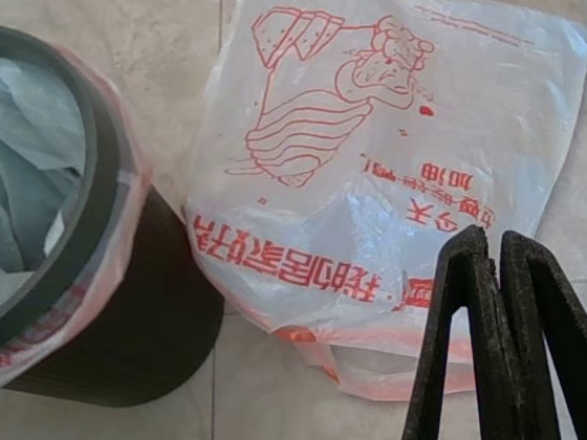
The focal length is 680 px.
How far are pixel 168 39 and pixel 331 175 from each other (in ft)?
1.085

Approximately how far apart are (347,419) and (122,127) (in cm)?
31.7

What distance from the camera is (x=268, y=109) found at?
687mm

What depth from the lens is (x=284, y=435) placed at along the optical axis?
2.064 ft

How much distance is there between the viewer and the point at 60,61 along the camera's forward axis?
1.682 ft

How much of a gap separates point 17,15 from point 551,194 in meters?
0.647

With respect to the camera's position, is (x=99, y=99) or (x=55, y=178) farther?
(x=55, y=178)

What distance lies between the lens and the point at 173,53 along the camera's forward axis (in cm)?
81.4

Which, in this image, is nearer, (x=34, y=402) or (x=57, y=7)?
(x=34, y=402)

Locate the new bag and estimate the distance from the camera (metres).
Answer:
(389, 140), 0.605 metres

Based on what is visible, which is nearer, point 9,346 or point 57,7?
point 9,346

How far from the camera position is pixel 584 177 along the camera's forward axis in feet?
2.149

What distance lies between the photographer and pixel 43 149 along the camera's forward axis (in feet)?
1.943

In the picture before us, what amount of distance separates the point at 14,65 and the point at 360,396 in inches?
14.86

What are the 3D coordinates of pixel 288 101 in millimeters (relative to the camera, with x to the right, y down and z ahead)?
(0, -114, 679)

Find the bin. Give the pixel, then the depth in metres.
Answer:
(127, 339), 0.581 metres

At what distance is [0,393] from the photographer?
70.6 centimetres

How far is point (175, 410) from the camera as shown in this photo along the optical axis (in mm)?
662

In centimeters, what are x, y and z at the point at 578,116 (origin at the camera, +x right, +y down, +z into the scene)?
(29.9, -11.2, 67.8)
